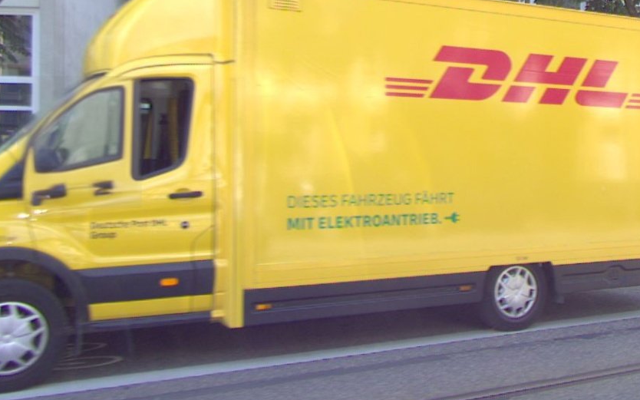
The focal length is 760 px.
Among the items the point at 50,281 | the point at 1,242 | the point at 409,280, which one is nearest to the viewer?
the point at 1,242

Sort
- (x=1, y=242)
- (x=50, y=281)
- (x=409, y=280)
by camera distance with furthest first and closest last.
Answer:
(x=409, y=280)
(x=50, y=281)
(x=1, y=242)

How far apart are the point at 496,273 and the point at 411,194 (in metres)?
1.14

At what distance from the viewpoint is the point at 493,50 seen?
20.9 ft

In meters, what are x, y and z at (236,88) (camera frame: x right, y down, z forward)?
(-0.58, -0.77, 5.52)

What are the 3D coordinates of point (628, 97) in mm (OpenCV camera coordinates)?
(2960, -943, 6904)

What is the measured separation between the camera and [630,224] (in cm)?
699

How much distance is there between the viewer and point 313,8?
569 cm

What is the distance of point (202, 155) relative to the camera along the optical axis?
560 centimetres

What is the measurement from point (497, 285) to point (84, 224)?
3.39m

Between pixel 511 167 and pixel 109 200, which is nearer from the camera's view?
pixel 109 200

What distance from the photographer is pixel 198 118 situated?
555 centimetres

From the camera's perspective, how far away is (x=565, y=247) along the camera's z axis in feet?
22.0

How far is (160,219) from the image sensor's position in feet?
17.8

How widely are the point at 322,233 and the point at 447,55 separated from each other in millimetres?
1772

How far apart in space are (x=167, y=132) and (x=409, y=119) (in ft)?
8.05

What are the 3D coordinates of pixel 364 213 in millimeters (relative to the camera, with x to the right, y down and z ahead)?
(364, 97, 5994)

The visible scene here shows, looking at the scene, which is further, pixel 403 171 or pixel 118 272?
pixel 403 171

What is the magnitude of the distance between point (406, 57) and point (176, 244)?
7.35ft

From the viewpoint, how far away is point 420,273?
20.4ft

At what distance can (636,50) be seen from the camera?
6961 mm

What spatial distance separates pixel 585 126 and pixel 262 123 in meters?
3.06

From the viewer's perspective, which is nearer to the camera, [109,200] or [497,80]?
[109,200]
